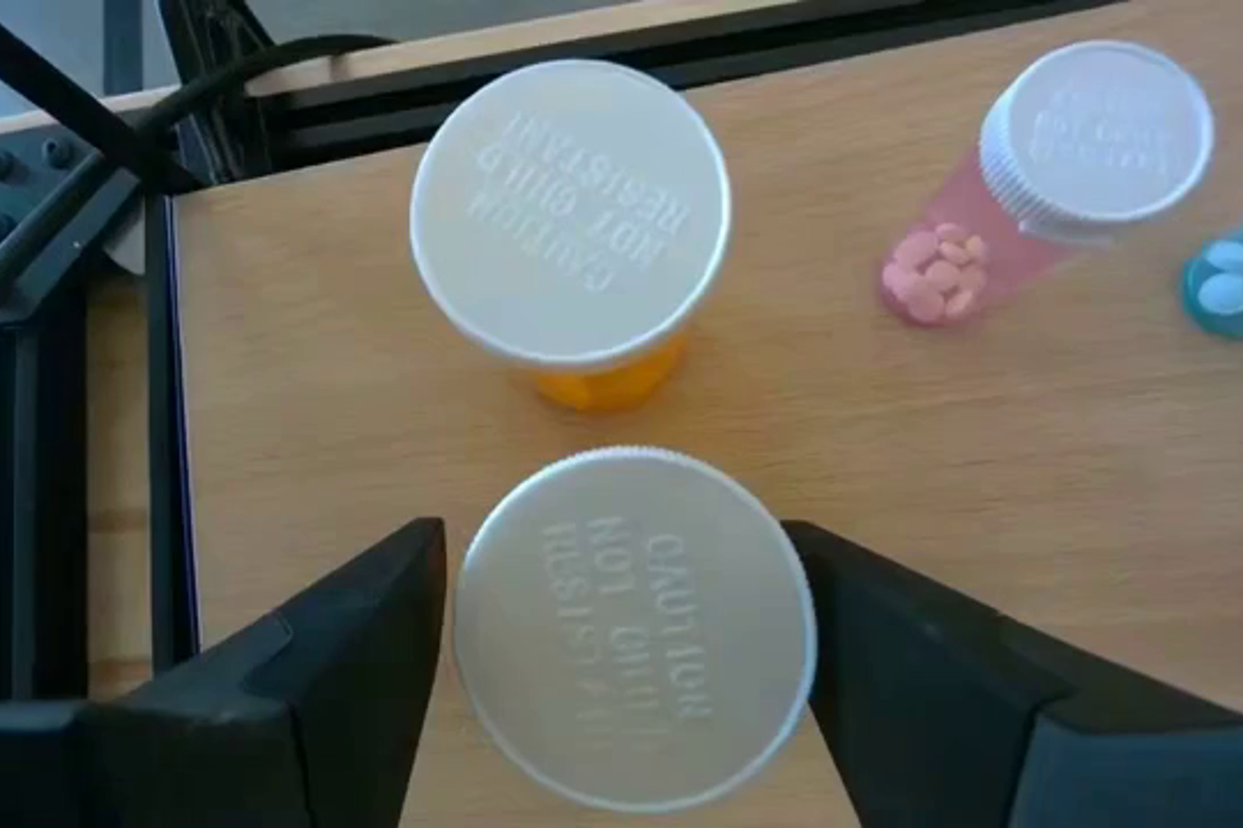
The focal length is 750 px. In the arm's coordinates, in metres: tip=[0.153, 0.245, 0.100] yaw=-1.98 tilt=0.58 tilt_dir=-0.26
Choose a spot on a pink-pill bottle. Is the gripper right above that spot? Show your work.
Pink-pill bottle: pixel (1057, 171)
Spot straight below the gripper: (613, 551)
Error right in the image ≈ 0.060 m
Error up in the image ≈ 0.048 m
Image right, in the arm's axes = (cos(yaw), sin(yaw)) = (cos(-1.98), sin(-1.98)) = (-0.398, -0.917)
Image up, in the arm's axes = (-sin(yaw), cos(yaw)) = (0.917, -0.398)
Move = error right × image right + error up × image up = 0.060 × (-0.398, -0.917) + 0.048 × (0.917, -0.398) = (0.020, -0.074) m
New position = tip + move = (0.153, 0.245) + (0.020, -0.074) = (0.173, 0.171) m
Length of the move = √(0.020² + (-0.074)²) = 0.077 m
Lined up (within 0.02 m)? 0.077 ≥ 0.02, so no
